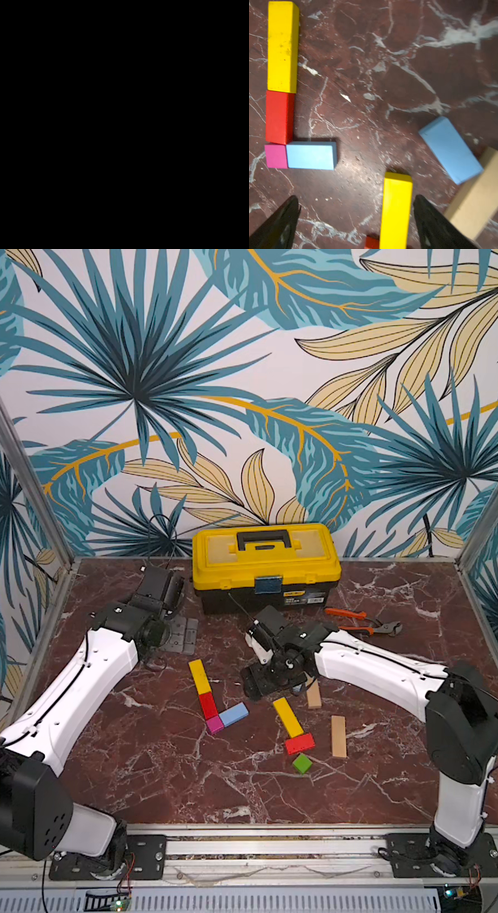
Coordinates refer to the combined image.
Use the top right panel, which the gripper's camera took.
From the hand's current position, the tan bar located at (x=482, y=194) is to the right.
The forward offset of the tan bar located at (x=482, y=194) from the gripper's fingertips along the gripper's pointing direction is 0.034 meters.
